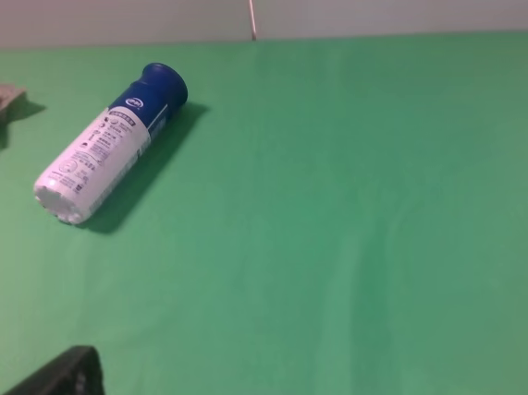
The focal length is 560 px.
the bottle distance along gripper axis: 32.7 cm.
the bottle left or right of hand: Left.
